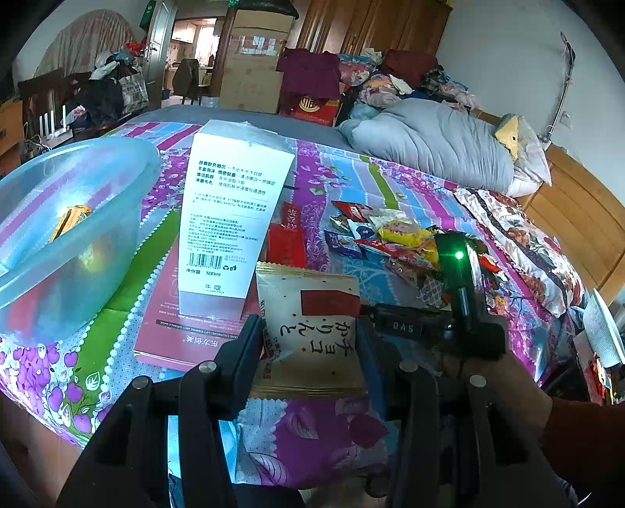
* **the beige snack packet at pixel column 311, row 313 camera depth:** 115 millimeters
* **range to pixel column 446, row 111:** 924 millimeters
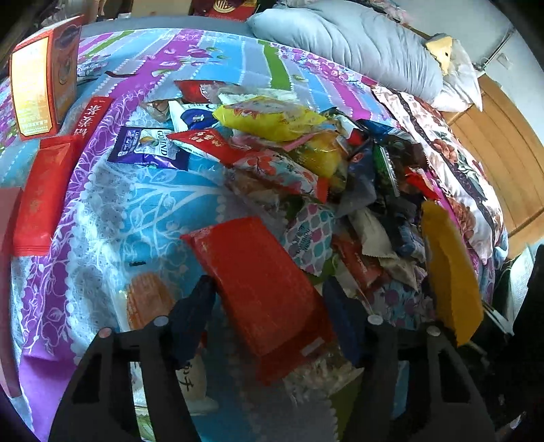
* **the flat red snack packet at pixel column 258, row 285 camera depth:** 109 millimeters
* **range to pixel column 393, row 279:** 187 millimeters
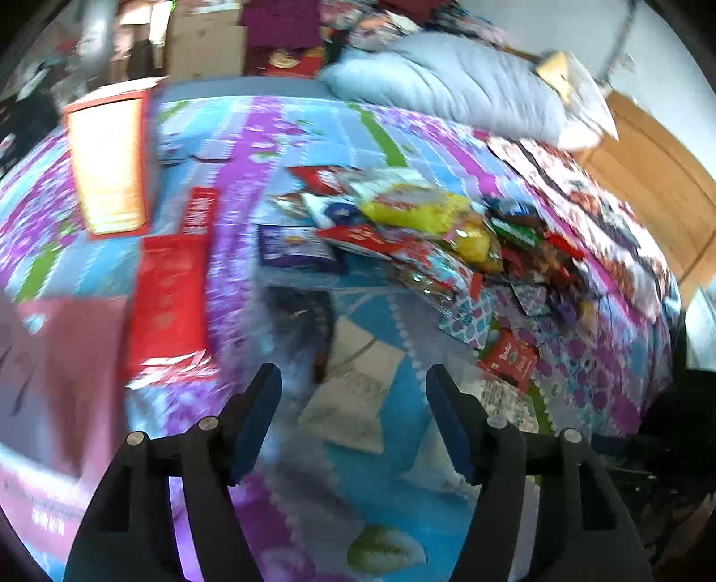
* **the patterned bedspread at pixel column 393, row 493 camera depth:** 124 millimeters
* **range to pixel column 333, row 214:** 248 millimeters
